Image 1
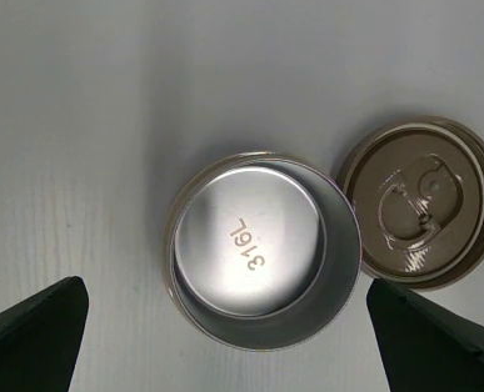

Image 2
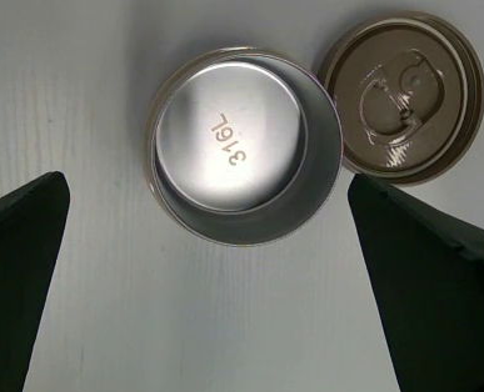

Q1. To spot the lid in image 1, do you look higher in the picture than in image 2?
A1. no

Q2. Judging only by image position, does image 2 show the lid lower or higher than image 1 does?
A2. higher

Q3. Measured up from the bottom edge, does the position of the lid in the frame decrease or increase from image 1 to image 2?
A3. increase

